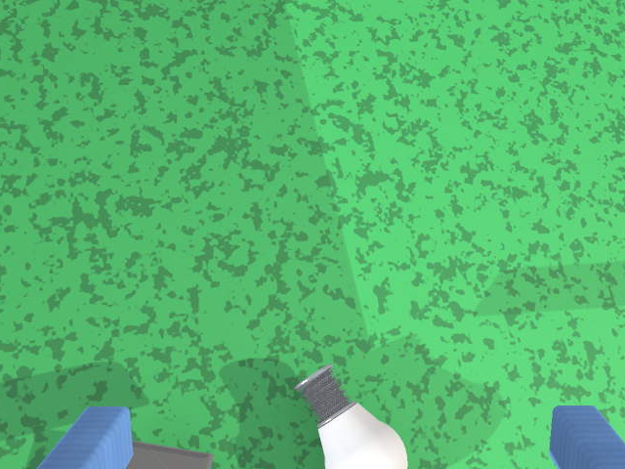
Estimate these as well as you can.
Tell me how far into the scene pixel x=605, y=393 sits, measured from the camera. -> approx. 203 millimetres
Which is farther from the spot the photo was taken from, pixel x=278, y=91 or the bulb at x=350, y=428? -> pixel x=278, y=91
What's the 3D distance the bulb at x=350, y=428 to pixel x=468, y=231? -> approx. 85 millimetres
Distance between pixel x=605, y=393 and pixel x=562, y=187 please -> approx. 76 millimetres
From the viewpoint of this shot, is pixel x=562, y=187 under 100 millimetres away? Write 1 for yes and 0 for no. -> 0
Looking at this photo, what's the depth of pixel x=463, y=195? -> approx. 222 millimetres
